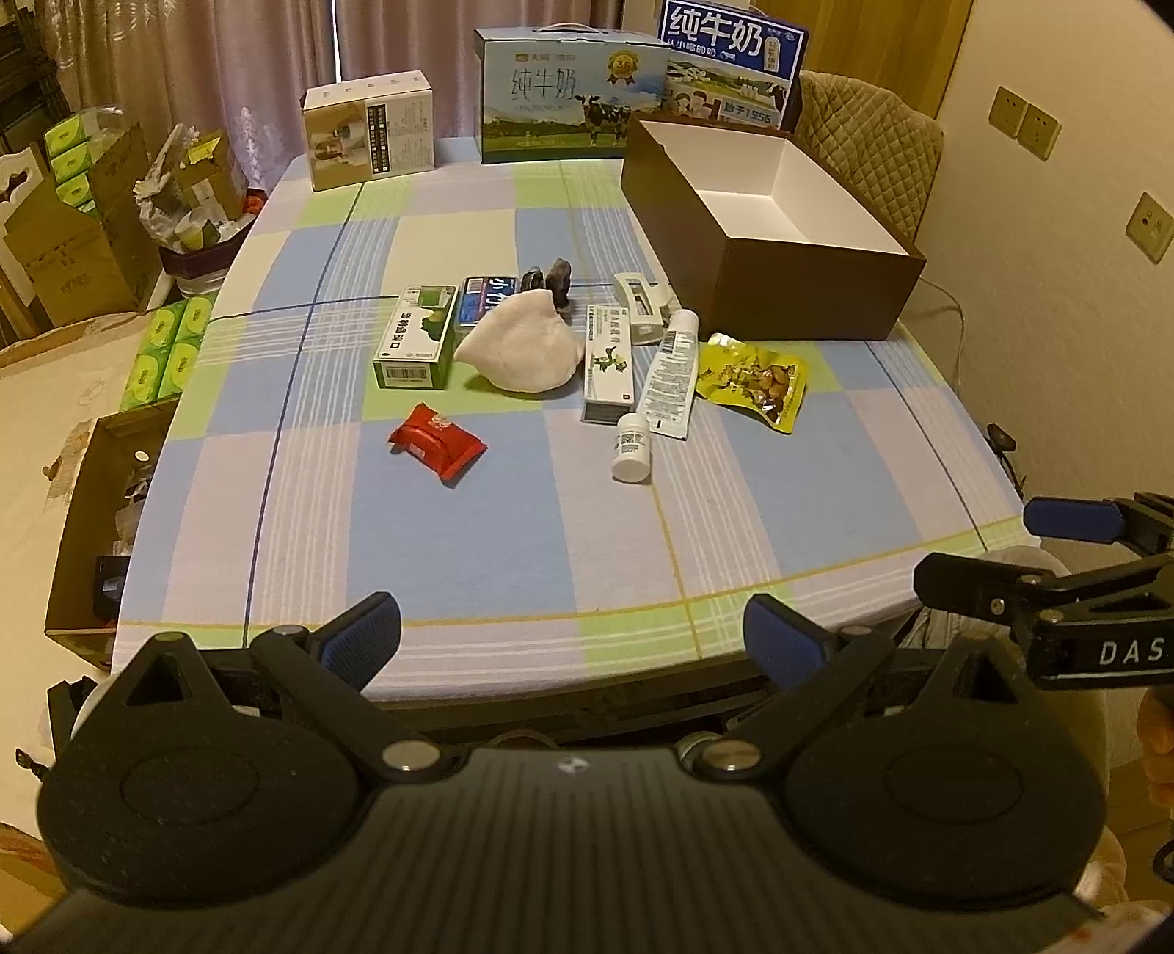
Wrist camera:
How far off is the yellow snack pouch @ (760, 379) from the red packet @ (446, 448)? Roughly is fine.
Approx. 27 cm
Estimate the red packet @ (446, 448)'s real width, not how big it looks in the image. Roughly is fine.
Approx. 4 cm
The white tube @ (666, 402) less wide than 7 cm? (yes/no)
Yes
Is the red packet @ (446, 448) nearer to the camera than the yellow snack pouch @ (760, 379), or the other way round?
The red packet
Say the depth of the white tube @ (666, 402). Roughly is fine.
Approx. 45 cm
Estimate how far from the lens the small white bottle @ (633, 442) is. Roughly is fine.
Approx. 39 cm
